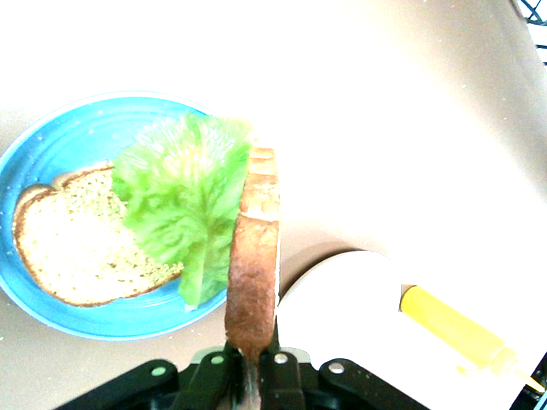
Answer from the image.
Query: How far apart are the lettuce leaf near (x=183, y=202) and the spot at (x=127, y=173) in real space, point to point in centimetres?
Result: roughly 4.3 centimetres
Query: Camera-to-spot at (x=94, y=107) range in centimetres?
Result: roughly 21.4 centimetres
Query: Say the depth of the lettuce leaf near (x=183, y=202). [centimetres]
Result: roughly 20.1 centimetres
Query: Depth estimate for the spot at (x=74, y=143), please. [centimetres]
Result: roughly 23.0 centimetres
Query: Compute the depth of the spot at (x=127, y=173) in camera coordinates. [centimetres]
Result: roughly 20.8 centimetres
